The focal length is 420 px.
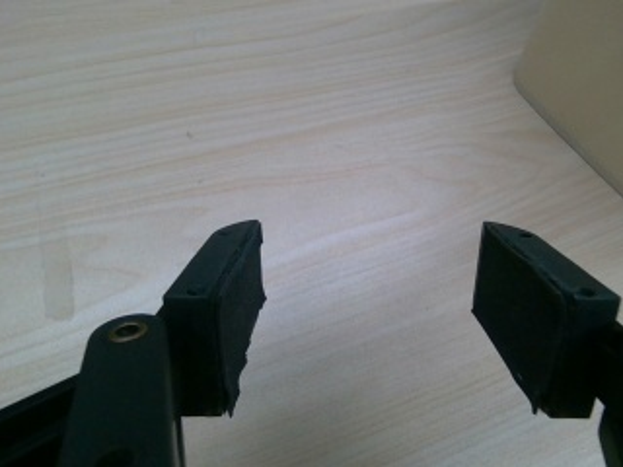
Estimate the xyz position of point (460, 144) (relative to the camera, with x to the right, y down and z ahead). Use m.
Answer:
(0.072, -0.043, 0.200)

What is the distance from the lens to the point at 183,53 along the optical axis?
23.3 cm

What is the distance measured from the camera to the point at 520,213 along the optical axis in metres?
0.179

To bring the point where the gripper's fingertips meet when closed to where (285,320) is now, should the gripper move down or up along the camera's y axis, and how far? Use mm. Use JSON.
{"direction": "down", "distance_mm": 23}

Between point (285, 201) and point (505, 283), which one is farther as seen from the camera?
point (285, 201)

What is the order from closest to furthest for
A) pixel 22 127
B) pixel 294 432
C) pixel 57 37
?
pixel 294 432 → pixel 22 127 → pixel 57 37

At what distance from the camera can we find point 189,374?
0.247ft

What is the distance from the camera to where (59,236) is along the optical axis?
0.168 metres

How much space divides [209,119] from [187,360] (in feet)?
0.505

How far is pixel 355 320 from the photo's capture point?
15.1cm

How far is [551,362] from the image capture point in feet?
0.233

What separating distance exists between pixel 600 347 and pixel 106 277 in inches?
6.04

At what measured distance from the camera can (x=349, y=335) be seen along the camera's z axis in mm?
148

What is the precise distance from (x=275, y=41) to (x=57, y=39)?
0.388ft

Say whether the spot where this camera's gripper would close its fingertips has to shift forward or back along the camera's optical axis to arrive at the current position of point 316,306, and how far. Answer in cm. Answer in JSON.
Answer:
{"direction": "forward", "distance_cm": 4.1}

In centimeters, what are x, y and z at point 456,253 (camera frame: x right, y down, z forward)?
(5.8, 0.8, 16.7)

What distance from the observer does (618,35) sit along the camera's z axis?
0.162 meters

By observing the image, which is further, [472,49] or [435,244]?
[472,49]

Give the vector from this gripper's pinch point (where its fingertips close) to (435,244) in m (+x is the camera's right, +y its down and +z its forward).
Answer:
(0.034, -0.003, 0.056)

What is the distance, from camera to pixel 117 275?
159 millimetres

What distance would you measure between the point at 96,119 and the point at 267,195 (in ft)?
0.306

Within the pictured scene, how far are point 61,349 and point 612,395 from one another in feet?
0.504

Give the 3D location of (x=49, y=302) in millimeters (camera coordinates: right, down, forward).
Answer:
(-92, 24, 153)

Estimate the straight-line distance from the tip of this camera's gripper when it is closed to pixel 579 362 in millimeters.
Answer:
55

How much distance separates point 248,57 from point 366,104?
0.072 meters

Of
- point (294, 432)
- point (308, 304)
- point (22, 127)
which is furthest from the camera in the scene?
point (22, 127)

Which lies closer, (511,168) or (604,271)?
(604,271)
